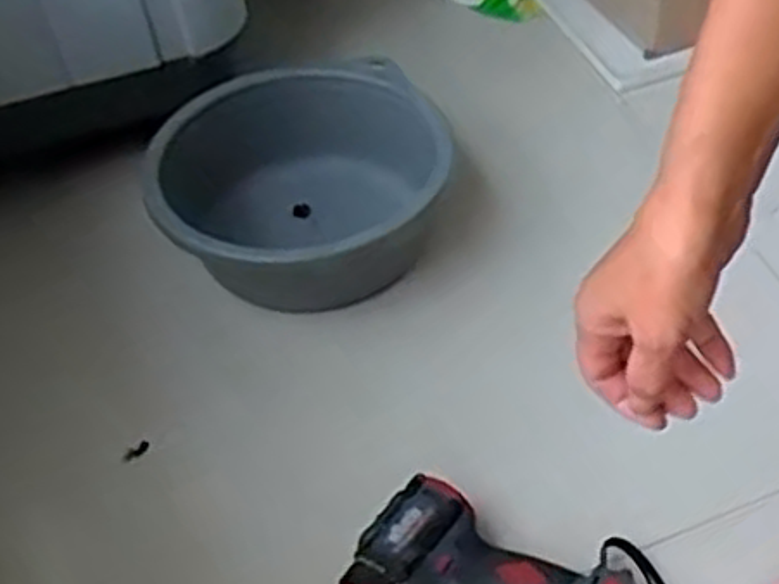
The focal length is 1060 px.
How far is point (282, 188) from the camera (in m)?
0.955
